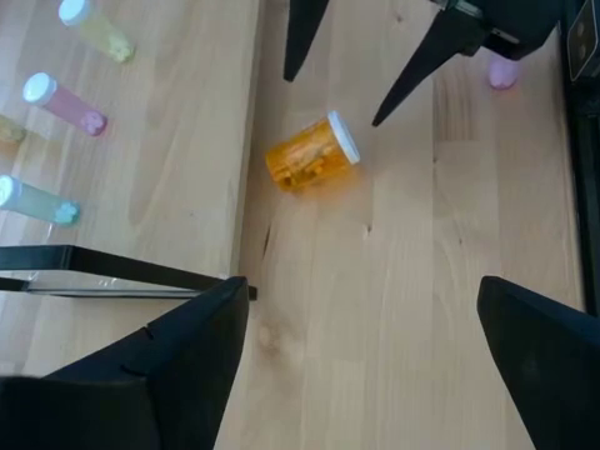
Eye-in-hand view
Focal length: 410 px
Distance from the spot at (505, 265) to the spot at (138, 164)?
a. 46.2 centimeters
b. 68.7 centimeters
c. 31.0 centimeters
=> c.
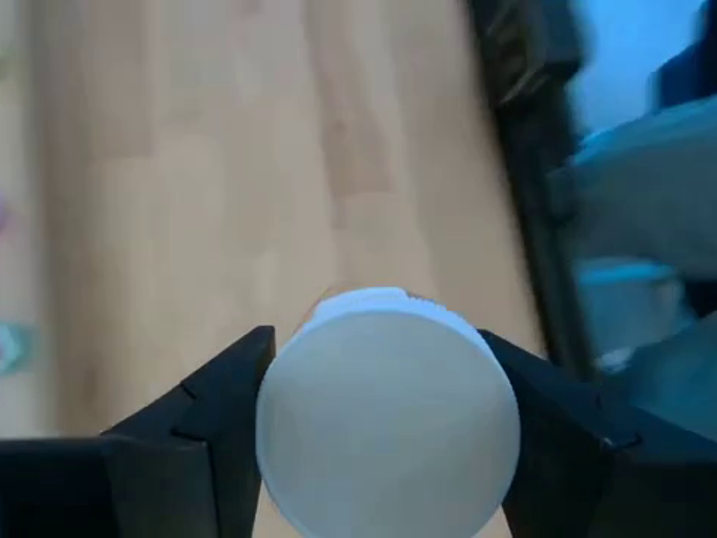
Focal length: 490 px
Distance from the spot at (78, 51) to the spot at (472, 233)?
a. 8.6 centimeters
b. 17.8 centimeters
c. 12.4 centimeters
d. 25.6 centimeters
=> d.
